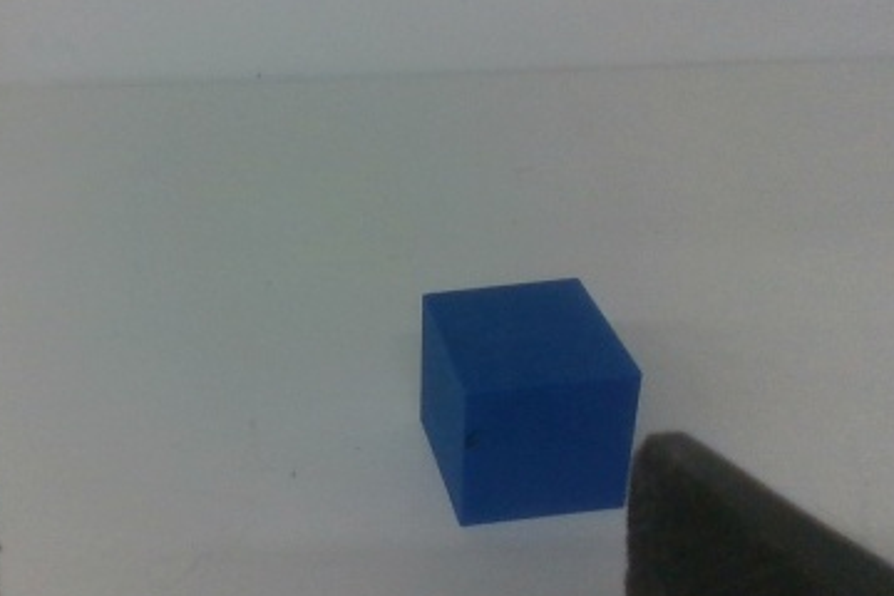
How far should the hand move laterally to line up with the blue cube near (532, 373)? Reply in plain English.
The off-center distance of the blue cube near (532, 373) from the gripper centerline is 0.065 m right.
Determine the axial distance between the fingertips and the blue cube near (532, 373). Reply in plain English.
In the pointing direction, the distance still to close between the jaws and the blue cube near (532, 373) is 0.174 m.
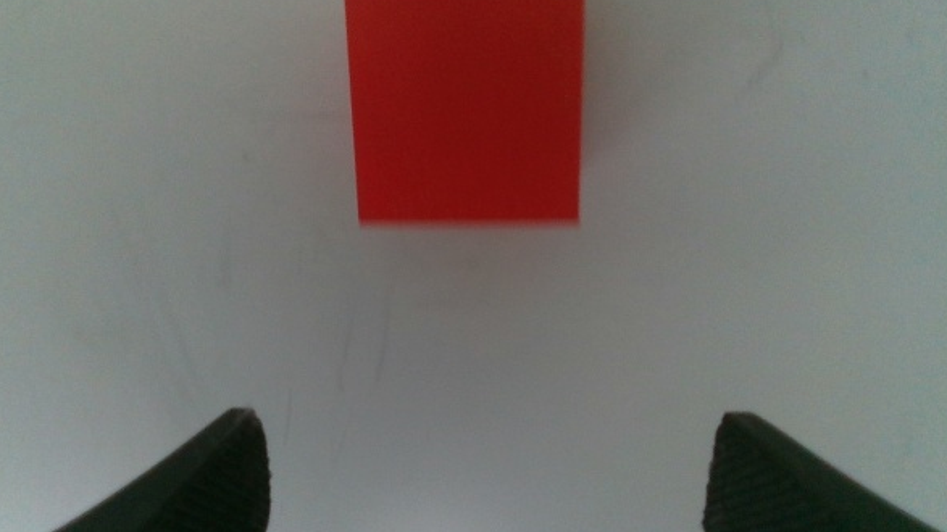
How far should the hand move laterally to line up with the red cube near (465, 45)? Reply in plain English.
The off-center distance of the red cube near (465, 45) from the gripper centerline is 0.003 m left.
Determine the axial distance between the fingertips and the red cube near (465, 45). Reply in plain English.
In the pointing direction, the distance still to close between the jaws and the red cube near (465, 45) is 0.052 m.
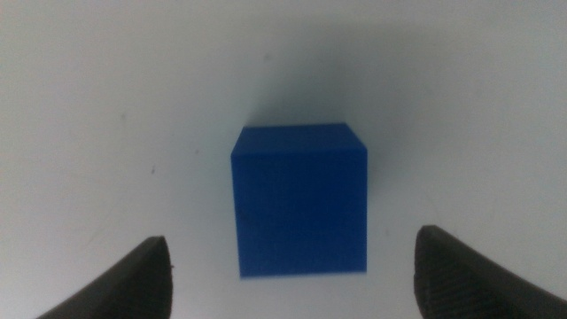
Determine the axial distance between the fingertips and the blue cube near (298, 163). Reply in plain English.
In the pointing direction, the distance still to close between the jaws and the blue cube near (298, 163) is 0.030 m.
